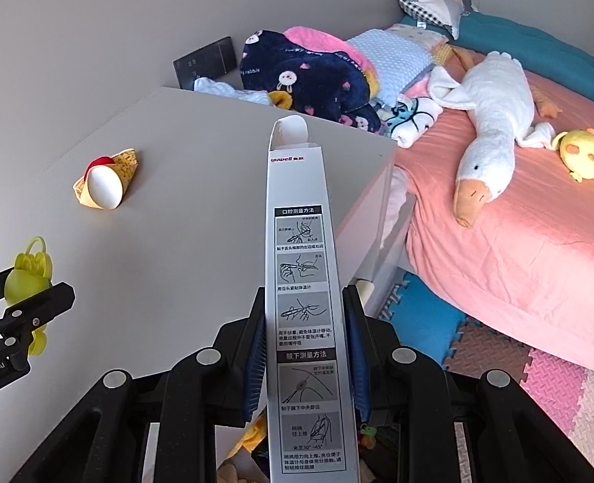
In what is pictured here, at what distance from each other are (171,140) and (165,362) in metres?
0.31

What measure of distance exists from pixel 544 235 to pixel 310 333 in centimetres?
76.7

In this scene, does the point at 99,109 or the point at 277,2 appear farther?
the point at 277,2

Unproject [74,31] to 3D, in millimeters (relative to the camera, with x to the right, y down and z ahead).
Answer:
(-382, -342, 337)

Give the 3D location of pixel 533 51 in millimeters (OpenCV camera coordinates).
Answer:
(1247, -978, 1067)

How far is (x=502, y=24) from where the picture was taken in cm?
115.2

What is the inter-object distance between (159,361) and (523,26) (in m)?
2.13

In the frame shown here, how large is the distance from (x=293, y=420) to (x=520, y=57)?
6.092 ft

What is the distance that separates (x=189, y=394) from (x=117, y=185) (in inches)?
13.03

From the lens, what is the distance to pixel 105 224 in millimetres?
316

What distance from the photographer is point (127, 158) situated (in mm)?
364

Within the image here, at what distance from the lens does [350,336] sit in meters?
0.10

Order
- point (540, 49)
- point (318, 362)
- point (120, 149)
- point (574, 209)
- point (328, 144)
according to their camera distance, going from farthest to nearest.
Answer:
point (540, 49), point (574, 209), point (120, 149), point (328, 144), point (318, 362)

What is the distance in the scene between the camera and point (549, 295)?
0.64 m

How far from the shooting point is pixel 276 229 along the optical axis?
13.4 centimetres

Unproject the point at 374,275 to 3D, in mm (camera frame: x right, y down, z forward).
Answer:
(160, 72, 636)

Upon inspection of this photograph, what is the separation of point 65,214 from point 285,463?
16.24 inches

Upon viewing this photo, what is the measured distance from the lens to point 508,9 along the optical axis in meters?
1.59

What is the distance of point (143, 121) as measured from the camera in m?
0.46

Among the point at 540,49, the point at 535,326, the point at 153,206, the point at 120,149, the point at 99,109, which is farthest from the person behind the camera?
the point at 540,49

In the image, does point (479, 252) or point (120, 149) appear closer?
point (120, 149)

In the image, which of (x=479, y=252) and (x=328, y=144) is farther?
(x=479, y=252)

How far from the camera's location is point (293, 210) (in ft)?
0.46
